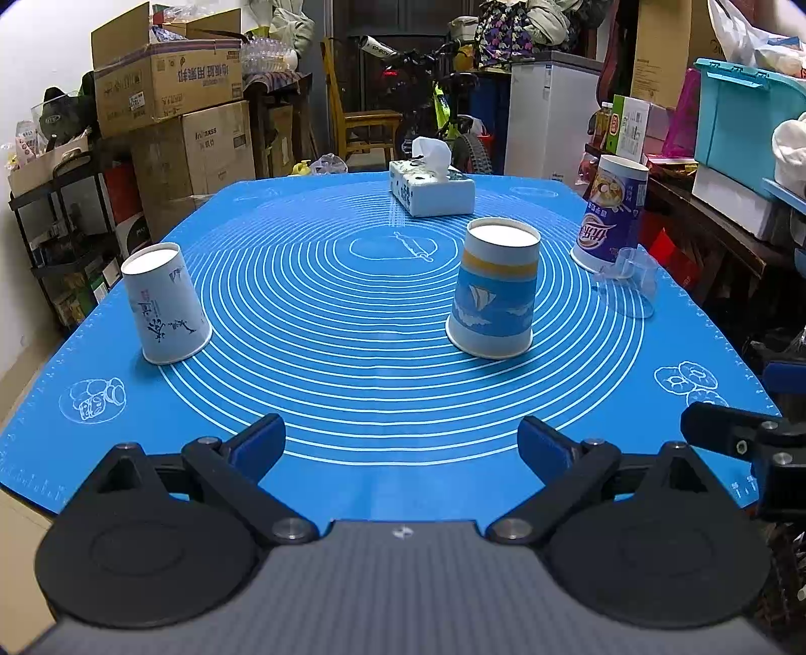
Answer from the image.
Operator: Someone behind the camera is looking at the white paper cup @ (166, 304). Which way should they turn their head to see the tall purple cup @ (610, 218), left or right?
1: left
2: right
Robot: 2
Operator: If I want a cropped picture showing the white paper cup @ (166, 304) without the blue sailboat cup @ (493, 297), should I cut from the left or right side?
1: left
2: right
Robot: 2
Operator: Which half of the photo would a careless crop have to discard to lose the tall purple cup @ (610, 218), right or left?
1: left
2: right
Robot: 2
